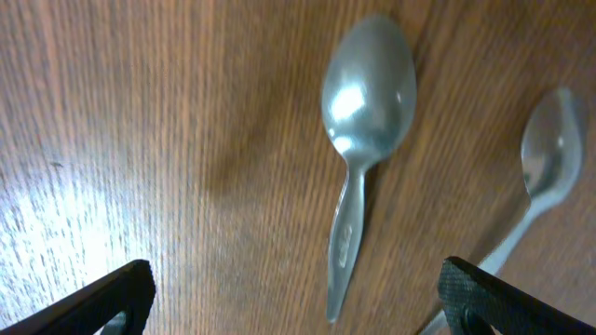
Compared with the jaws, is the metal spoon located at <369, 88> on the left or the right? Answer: right
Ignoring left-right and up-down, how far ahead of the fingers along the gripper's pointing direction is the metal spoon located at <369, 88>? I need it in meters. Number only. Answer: 0.026
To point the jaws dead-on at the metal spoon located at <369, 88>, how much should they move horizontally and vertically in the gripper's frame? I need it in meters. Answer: right by 0.023; up by 0.053
